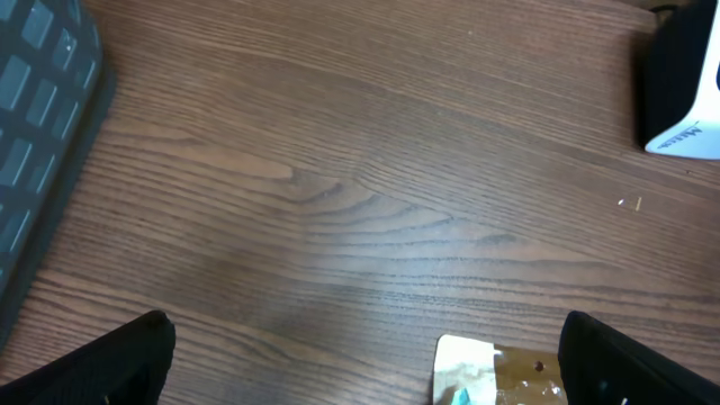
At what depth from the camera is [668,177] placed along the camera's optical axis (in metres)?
0.322

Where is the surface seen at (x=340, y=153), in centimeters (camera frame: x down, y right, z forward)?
(-4.0, -1.7, 29.6)

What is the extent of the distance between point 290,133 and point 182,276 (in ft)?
0.444

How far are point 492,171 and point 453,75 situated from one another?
0.298 ft

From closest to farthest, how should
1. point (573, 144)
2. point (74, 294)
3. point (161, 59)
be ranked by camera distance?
point (74, 294), point (161, 59), point (573, 144)

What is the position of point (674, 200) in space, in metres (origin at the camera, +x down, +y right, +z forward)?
(-0.002, 0.275, 0.317)

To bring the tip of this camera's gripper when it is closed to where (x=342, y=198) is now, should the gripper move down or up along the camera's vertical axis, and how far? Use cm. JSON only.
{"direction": "up", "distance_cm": 3.7}

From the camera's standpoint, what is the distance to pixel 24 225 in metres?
0.219

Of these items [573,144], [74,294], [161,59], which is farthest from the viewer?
[573,144]

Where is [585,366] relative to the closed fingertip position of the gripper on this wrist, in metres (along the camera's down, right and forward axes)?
(0.001, 0.049, -0.018)

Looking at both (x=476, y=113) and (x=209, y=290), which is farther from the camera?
(x=476, y=113)

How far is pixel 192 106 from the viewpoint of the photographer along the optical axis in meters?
0.292

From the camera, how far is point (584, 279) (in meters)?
0.295

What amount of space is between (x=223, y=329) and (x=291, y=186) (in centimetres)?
11.6

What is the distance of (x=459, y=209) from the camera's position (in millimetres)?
297

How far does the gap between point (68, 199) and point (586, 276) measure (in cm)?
40.7

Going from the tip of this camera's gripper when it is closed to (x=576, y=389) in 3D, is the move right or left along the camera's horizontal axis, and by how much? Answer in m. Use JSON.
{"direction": "right", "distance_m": 0.050}

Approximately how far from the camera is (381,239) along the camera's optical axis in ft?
0.938

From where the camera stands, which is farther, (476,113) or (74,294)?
(476,113)

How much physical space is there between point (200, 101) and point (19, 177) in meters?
0.129

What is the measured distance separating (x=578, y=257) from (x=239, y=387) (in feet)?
0.924

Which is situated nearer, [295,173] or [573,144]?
[295,173]

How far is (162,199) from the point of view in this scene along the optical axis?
276 mm

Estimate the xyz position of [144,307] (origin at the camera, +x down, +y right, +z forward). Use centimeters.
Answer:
(7.5, -15.5, 25.9)

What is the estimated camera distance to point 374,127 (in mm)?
303

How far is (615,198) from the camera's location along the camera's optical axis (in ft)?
1.025

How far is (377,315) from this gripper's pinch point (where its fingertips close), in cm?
18.6
